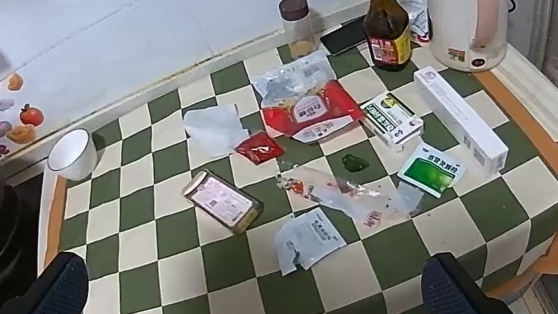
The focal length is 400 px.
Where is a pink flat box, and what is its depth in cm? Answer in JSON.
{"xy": [224, 201], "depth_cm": 59.5}
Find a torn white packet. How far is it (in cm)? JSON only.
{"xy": [309, 238], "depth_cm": 51.6}
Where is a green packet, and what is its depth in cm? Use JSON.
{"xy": [431, 172], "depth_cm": 51.4}
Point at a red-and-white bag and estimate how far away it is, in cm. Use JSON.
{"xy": [309, 109], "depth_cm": 65.2}
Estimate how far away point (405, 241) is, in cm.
46.7
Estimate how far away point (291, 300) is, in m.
0.469
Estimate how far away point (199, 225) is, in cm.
58.6
